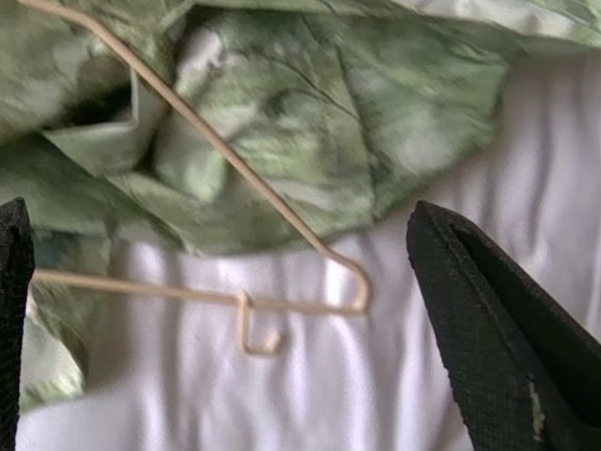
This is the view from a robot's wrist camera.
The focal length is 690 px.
Q: How far away from the viewer does the spot at <392, 8> sit?
(A) 3 in (B) 11 in (C) 24 in (D) 5 in
A: (B)
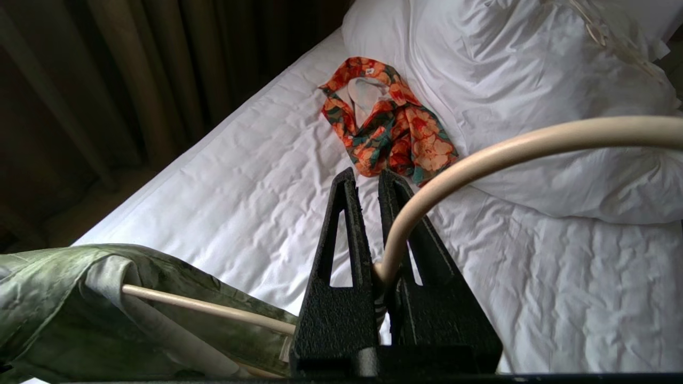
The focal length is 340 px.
Q: How far away from the viewer does the spot at <258, 267> sit?
(A) 13 in (B) 27 in
A: (B)
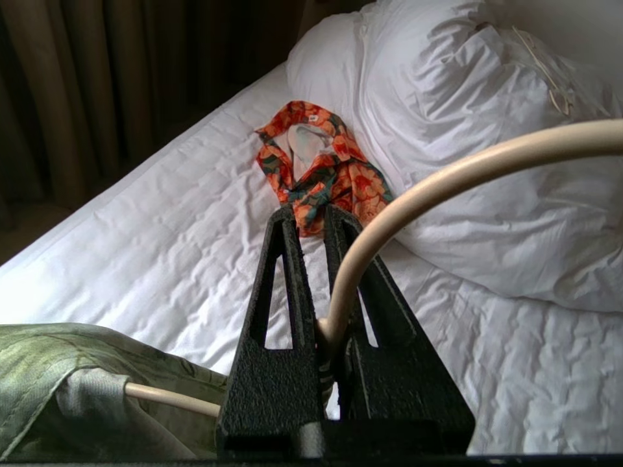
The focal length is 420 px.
Q: How far away from the viewer does the spot at <564, 274> sit?
(A) 35 in (B) 5 in (C) 18 in (D) 9 in
A: (A)
